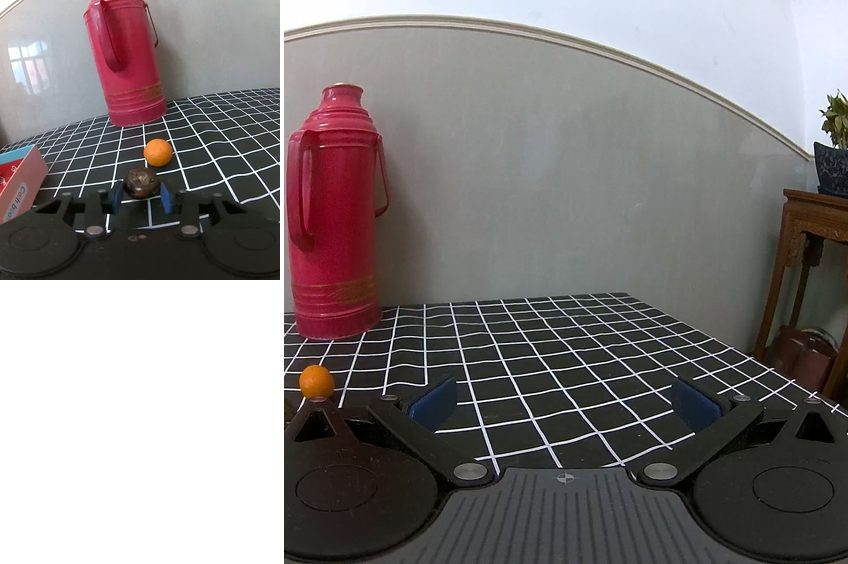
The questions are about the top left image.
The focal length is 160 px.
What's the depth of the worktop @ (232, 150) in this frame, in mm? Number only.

200

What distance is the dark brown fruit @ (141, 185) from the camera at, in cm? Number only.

13.7

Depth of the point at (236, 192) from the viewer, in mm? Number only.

139

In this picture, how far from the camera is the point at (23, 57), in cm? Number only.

37.3

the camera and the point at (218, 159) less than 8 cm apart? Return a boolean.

False

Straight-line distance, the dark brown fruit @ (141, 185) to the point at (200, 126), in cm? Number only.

19.0

